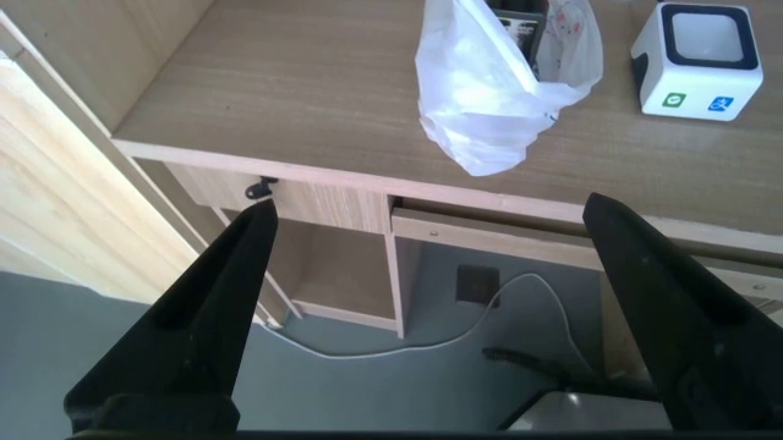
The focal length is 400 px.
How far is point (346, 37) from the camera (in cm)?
54.6
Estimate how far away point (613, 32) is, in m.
0.545
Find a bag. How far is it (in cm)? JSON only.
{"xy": [487, 108], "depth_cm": 33.7}
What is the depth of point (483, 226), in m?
0.508
